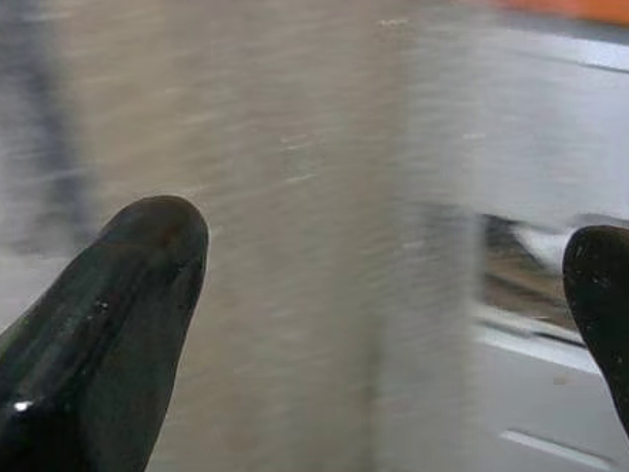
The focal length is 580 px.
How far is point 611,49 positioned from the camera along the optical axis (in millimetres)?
356

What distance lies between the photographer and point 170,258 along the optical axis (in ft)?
0.268

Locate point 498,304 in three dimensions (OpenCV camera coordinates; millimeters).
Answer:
(169, 63, 530)

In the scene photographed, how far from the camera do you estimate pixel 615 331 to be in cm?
8.6

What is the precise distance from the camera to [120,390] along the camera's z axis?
0.228 feet

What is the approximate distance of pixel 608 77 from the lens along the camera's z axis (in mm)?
367

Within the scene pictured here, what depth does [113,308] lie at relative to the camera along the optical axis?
67mm

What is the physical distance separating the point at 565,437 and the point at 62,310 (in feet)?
2.078

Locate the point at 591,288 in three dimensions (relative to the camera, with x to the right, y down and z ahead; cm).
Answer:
(4.5, 0.9, 9.2)

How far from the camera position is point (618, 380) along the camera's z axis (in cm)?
8.6

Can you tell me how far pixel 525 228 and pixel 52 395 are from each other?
0.443 m

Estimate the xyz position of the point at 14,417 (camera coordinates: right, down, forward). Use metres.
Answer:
(-0.028, 0.017, 0.057)

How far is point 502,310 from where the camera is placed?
532 millimetres

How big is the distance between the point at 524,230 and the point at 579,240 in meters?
0.384

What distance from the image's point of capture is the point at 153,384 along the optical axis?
0.081 m
